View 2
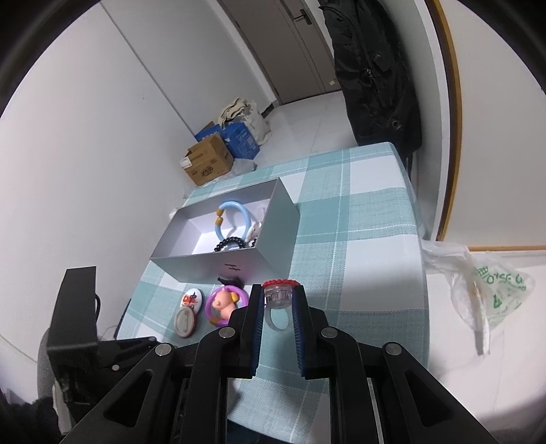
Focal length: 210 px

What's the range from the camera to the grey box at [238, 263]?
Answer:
192 mm.
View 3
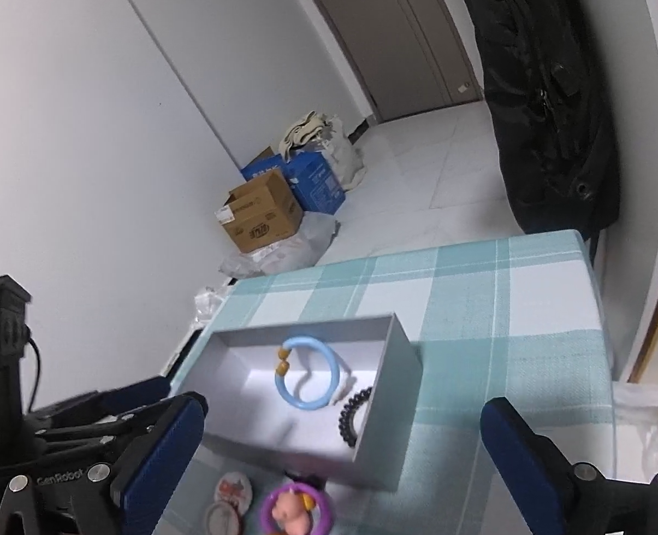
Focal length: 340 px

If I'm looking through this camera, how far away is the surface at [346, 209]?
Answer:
1532 mm.
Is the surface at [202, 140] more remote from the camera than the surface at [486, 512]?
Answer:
Yes.
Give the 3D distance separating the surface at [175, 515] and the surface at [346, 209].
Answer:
1418 mm.
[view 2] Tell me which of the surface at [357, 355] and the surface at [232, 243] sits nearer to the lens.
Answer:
The surface at [357, 355].
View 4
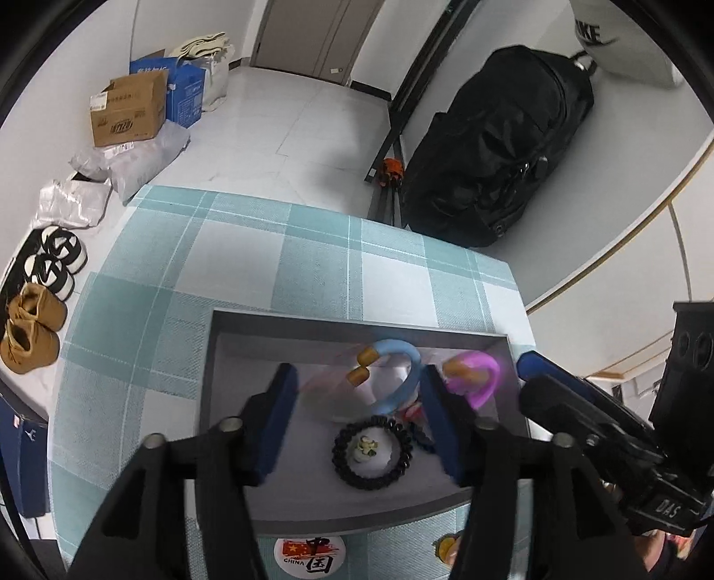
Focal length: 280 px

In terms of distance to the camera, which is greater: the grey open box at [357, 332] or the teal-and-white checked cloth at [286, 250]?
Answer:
The teal-and-white checked cloth.
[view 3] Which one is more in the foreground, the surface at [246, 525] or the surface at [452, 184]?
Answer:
The surface at [246, 525].
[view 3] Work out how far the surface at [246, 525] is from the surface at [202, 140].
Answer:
1407 mm.
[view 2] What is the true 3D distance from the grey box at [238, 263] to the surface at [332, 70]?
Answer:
2473 mm.
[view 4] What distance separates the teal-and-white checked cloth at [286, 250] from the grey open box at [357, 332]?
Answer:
113 mm.
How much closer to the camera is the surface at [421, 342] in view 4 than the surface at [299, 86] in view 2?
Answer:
1841 mm.
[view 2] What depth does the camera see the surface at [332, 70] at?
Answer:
1712 mm.
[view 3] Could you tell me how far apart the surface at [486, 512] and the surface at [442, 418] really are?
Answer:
72 mm.
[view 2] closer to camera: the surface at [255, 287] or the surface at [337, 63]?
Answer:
The surface at [255, 287].
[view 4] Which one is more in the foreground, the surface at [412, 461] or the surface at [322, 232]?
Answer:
The surface at [412, 461].
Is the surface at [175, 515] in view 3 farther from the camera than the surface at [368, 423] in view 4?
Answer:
Yes.
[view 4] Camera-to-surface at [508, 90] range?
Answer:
264 mm.
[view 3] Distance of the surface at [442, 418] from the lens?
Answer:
195 mm.
